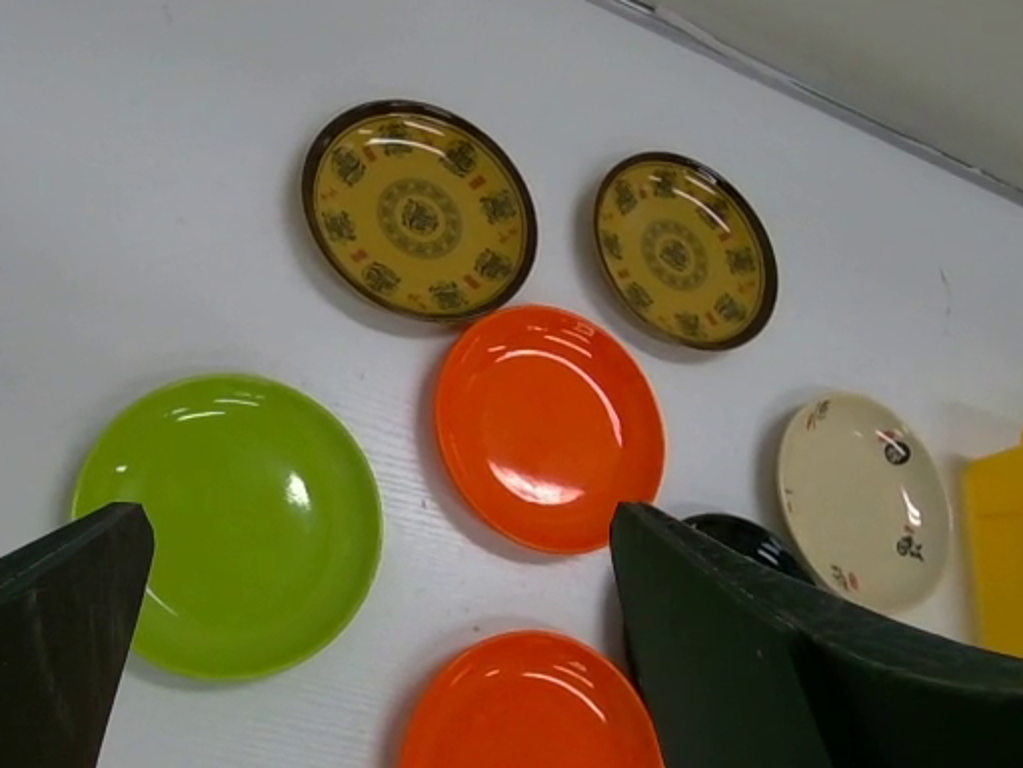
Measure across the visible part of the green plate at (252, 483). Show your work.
Actual size ≈ 14.9 cm
Edges: (172, 385), (300, 661)
Size in the image = √((300 − 172)² + (661 − 385)²) = 304 px
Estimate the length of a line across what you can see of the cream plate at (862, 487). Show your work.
Actual size ≈ 14.8 cm
Edges: (814, 402), (913, 601)
Size in the image = √((913 − 814)² + (601 − 402)²) = 222 px
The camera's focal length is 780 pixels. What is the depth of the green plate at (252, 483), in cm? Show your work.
Distance = focal length × actual size ÷ size in the image = 780 × 14.9 ÷ 304 = 38.2 cm
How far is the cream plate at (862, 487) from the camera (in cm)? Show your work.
Distance = focal length × actual size ÷ size in the image = 780 × 14.8 ÷ 222 = 52.0 cm
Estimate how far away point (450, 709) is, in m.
0.395
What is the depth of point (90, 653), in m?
0.124
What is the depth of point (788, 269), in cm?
58.1
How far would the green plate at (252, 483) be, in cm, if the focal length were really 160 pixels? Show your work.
Distance = focal length × actual size ÷ size in the image = 160 × 14.9 ÷ 304 = 7.8 cm
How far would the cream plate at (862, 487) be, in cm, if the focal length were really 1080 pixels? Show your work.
Distance = focal length × actual size ÷ size in the image = 1080 × 14.8 ÷ 222 = 72.0 cm
